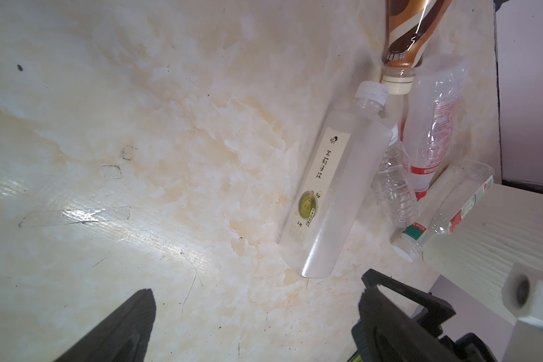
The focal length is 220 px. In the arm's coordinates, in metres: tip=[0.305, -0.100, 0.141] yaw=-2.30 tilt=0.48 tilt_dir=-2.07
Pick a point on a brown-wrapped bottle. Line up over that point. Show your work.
Brown-wrapped bottle: at (414, 24)
Spot straight below the gripper: (187, 188)
Offset right in the picture ~ 0.224 m
Offset up in the picture ~ 0.137 m
Picture right, in the arm's axes = (cos(yaw), sin(yaw)) = (cos(-2.30), sin(-2.30)) = (-0.666, -0.746)
Picture up, in the arm's axes = (-sin(yaw), cos(yaw)) = (0.746, -0.666)
Move = offset right * picture right + offset up * picture up = 0.224 * (-0.666, -0.746) + 0.137 * (0.746, -0.666) = (-0.047, -0.258) m
Target = tip + move = (0.305, -0.100) + (-0.047, -0.258) = (0.258, -0.358) m
Length of the move = sqrt((-0.047)**2 + (-0.258)**2) = 0.262 m
Lined up to begin with (within 0.02 m)? 0.262 >= 0.02, so no
